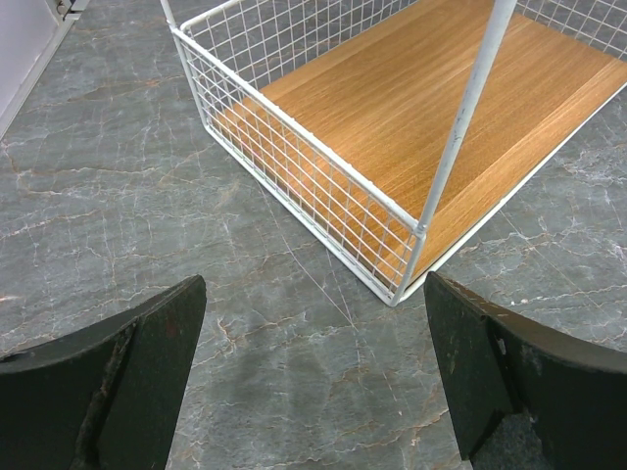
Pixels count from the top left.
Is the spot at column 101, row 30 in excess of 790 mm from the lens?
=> No.
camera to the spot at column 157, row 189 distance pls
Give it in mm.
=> Close to 270 mm.
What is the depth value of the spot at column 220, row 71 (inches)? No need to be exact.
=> Depth: 8 in.
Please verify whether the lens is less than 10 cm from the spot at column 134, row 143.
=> No.
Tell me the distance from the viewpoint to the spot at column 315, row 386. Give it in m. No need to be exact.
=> 0.20 m, roughly.
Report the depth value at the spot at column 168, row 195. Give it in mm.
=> It's about 267 mm away.
